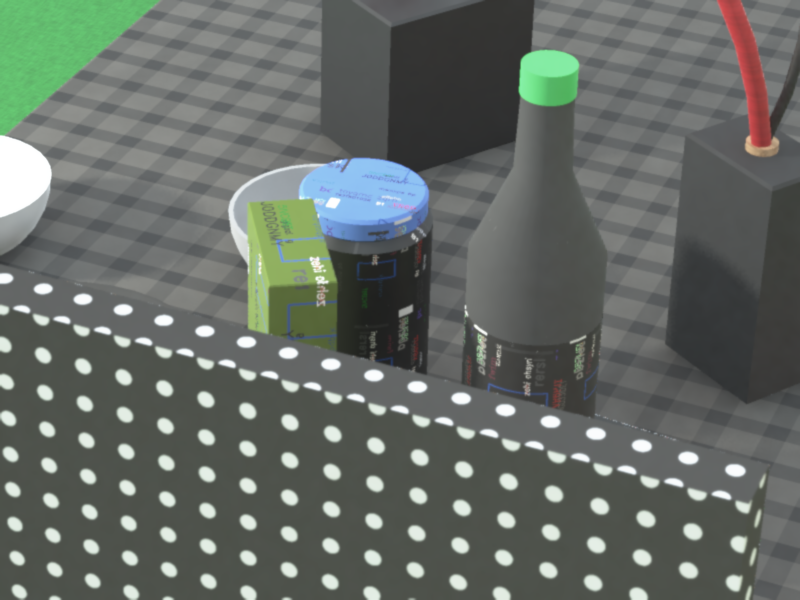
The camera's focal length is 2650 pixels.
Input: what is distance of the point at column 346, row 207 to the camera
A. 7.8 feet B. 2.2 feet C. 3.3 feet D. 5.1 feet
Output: D
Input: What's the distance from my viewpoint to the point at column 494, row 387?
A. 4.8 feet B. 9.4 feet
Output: A
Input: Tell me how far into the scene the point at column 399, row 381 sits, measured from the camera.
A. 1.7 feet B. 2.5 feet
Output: B
